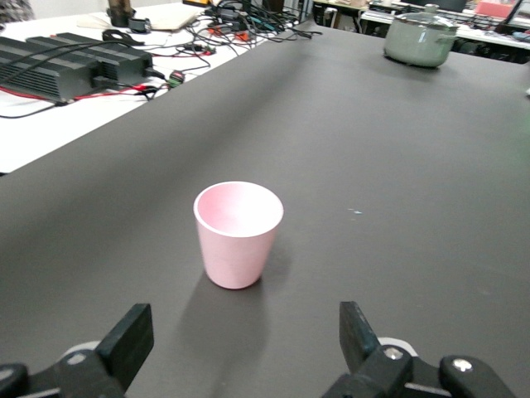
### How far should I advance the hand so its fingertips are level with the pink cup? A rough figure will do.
0.16 m more.

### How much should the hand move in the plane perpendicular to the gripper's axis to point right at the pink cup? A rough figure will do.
The offset is 0.02 m left and 0.04 m up.

